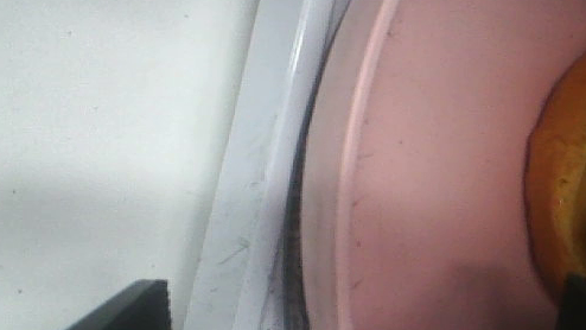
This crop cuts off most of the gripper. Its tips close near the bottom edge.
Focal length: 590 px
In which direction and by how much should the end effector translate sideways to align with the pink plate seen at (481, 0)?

Compared with the fingertips, the pink plate seen at (481, 0) sits off to the side by 0.037 m right.

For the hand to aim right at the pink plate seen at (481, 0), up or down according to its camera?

In the wrist camera frame, the gripper points at the pink plate seen at (481, 0) by going up.

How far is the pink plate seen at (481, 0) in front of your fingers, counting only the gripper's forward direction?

In the pointing direction, the distance still to close between the jaws and the pink plate seen at (481, 0) is 0.085 m.

